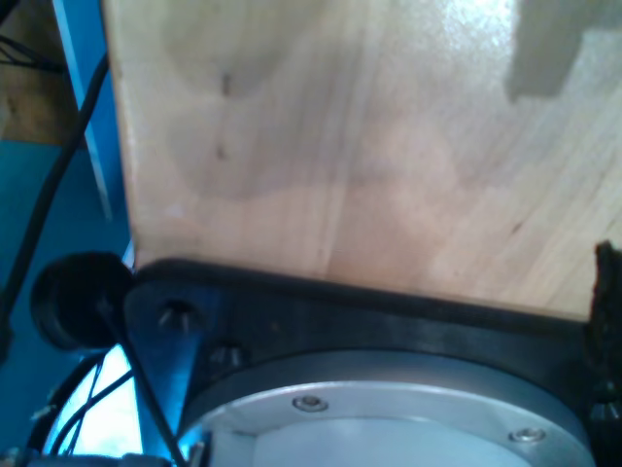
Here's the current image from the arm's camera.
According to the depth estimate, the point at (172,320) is 5.3 inches from the camera.
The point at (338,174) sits 4.3 inches from the camera.
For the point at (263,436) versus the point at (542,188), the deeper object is the point at (263,436).
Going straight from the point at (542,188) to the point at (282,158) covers 1.9 inches.
